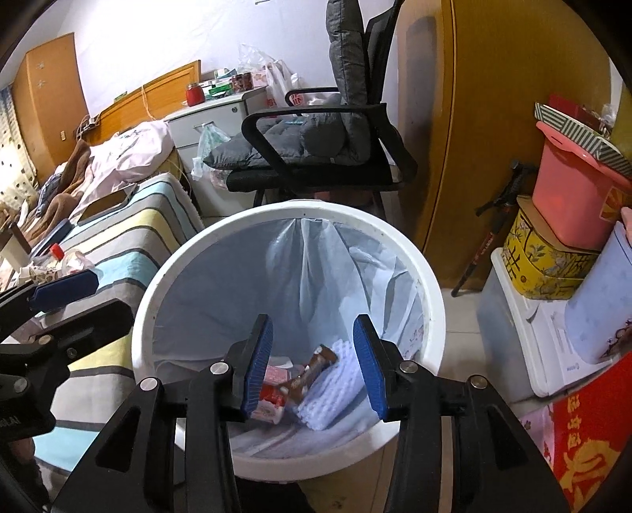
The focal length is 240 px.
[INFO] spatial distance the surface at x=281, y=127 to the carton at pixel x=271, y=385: 70.0 cm
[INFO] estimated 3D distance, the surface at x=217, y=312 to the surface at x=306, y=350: 12.0 cm
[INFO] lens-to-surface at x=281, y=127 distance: 66.2 cm
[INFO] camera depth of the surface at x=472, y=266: 61.3 cm
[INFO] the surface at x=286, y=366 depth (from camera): 24.0 cm
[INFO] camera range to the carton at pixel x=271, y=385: 20.4 cm
